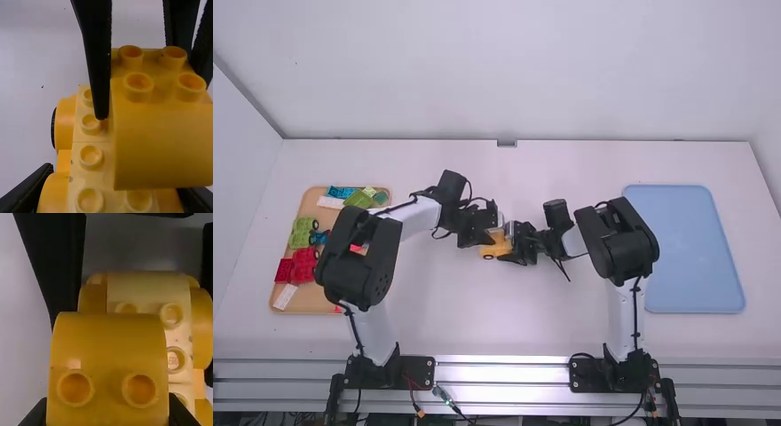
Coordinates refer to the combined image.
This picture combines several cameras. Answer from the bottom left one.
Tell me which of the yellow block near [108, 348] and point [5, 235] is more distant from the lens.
point [5, 235]
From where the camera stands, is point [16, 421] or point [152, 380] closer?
point [152, 380]
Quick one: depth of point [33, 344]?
approximately 5.8 inches
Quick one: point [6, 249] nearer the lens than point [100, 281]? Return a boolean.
false
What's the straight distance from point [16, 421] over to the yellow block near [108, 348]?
approximately 3.3 inches
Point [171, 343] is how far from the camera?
approximately 4.3 inches
